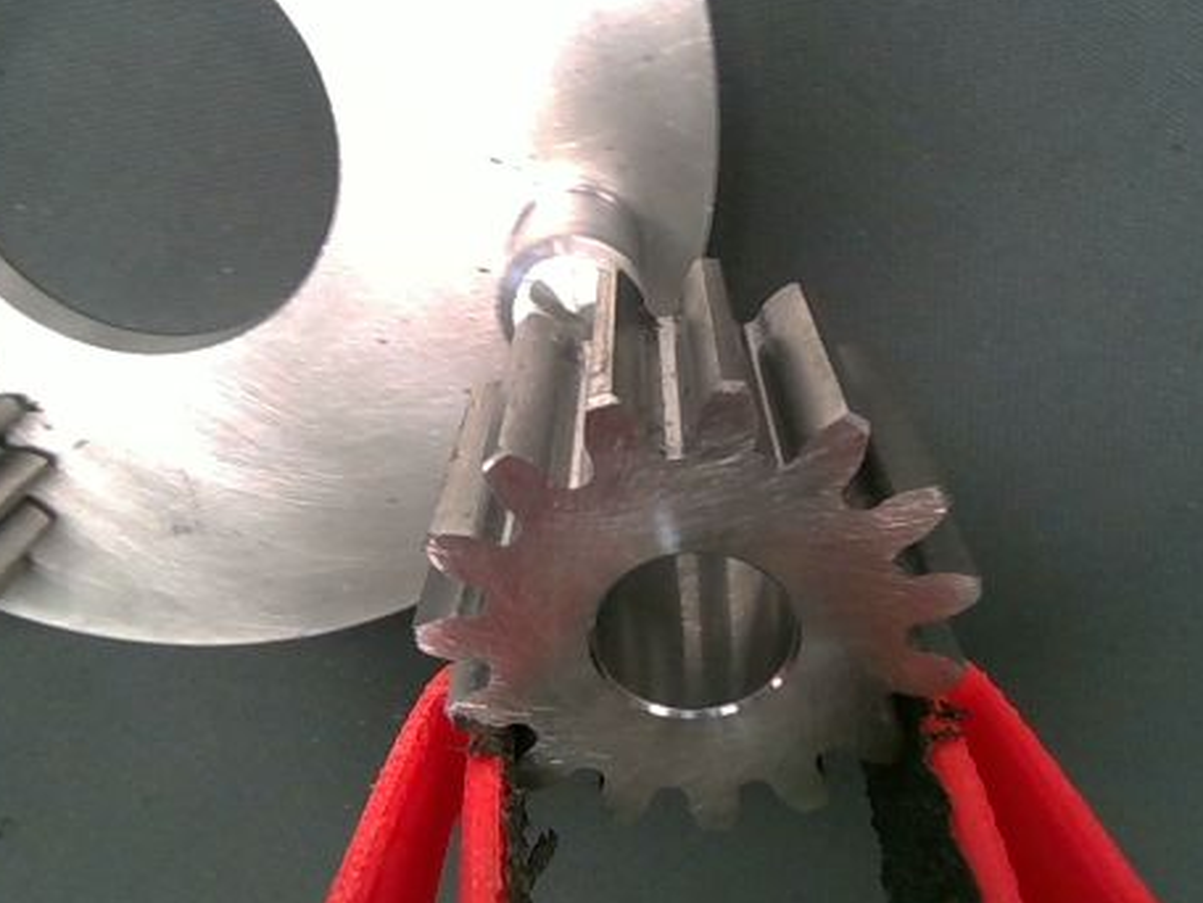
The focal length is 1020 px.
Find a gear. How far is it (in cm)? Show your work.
Location: (710, 642)
Edges: (515, 341), (821, 778)
Size in the image = √((821 − 515)² + (778 − 341)²) = 533 px
Actual size ≈ 4.2 cm
Depth = focal length × actual size / size in the image = 1020 × 4.2 / 533 = 8.0 cm
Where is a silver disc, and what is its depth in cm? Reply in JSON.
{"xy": [499, 14], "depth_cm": 11.1}
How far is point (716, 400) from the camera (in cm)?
6.6
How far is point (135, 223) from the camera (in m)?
0.126
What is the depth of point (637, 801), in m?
0.082
